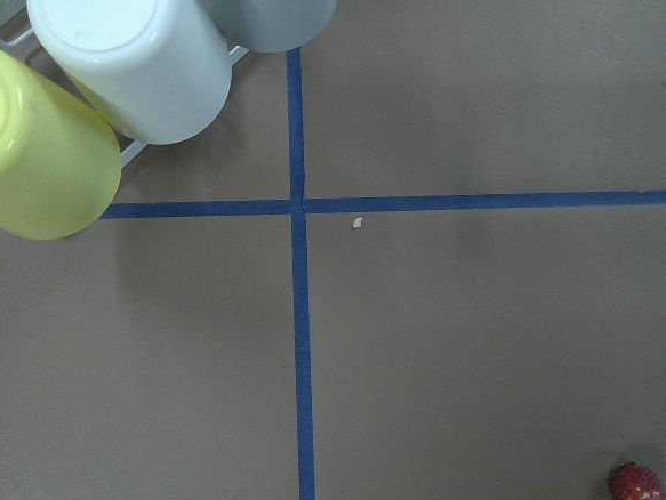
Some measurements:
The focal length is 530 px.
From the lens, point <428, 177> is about 35.7 centimeters away.
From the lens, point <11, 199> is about 20.8 centimeters away.
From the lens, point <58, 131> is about 21.0 centimeters away.
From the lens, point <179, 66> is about 22.0 centimeters away.
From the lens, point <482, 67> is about 36.8 centimeters away.
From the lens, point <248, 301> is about 34.0 centimeters away.
